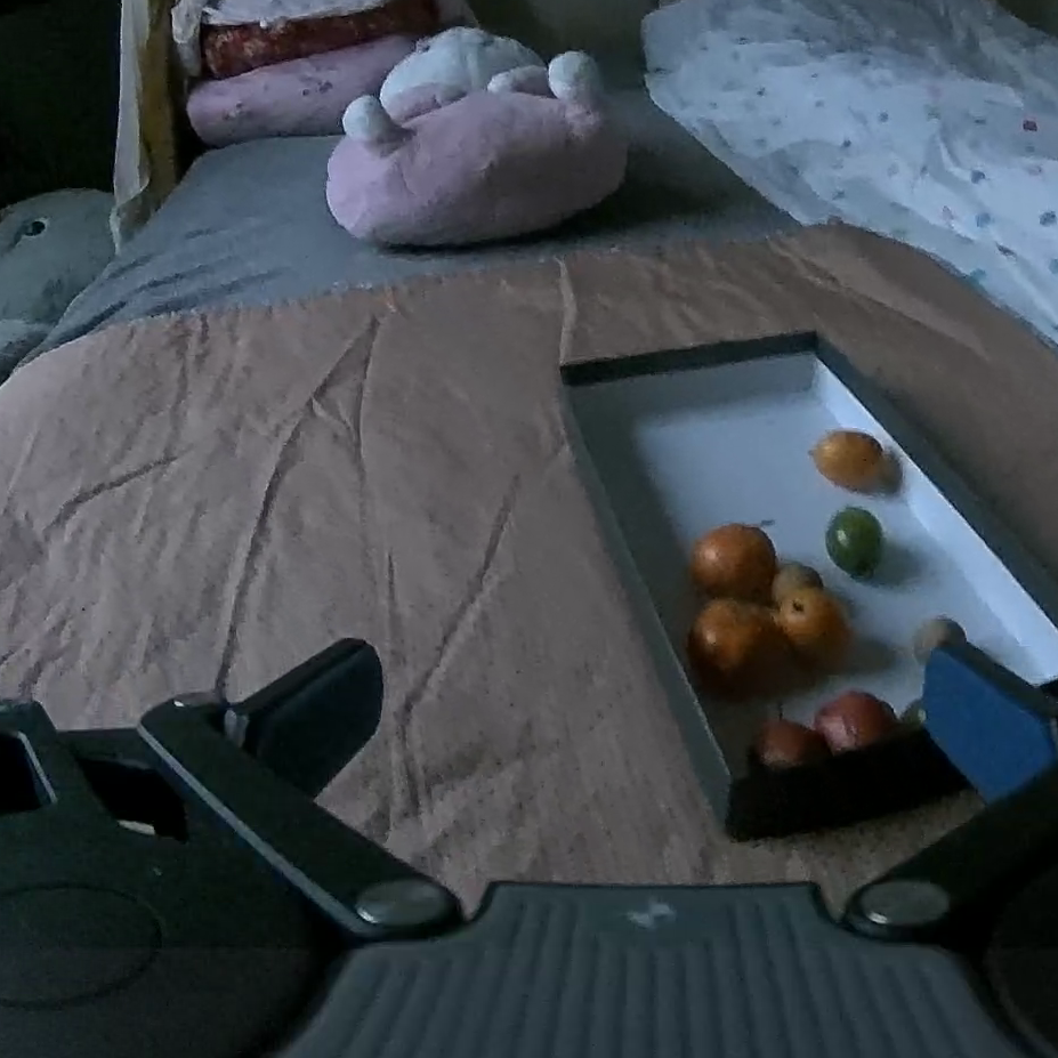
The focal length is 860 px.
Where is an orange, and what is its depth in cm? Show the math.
Pixel: (732, 559)
Edges: (690, 556), (777, 567)
Span in the image = √((777 − 690)² + (567 − 556)²) = 88 px
True span ≈ 4.1 cm
Depth = focal length × true span ÷ span in the image = 860 × 4.1 ÷ 88 = 40.1 cm
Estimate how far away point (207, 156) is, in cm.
118.6
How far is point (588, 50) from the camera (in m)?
1.840
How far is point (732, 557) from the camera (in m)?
0.389
